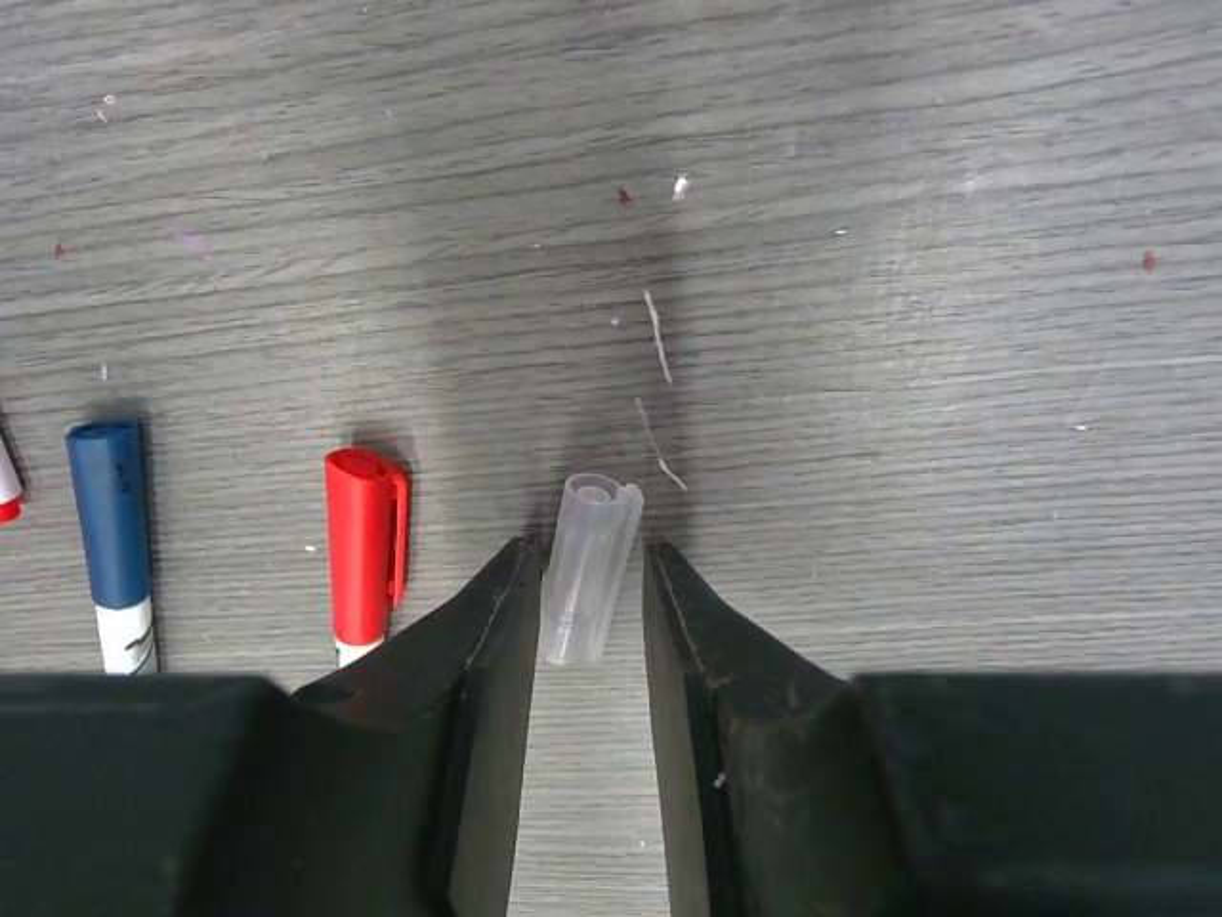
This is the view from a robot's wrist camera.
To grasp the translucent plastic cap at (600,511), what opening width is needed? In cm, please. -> I'd say 1.5 centimetres.
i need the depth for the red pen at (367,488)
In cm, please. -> 13.6 centimetres.
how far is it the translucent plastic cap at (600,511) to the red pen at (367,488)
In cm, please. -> roughly 4.3 centimetres
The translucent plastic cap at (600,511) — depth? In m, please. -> The camera is 0.141 metres from the translucent plastic cap at (600,511).
